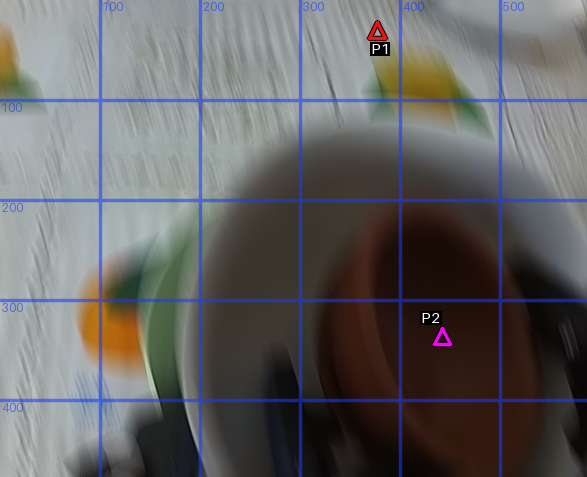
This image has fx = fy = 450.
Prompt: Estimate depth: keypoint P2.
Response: 12.1 cm

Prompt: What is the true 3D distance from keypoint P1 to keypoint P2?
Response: 21.3 cm

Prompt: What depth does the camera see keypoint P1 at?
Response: 26.1 cm

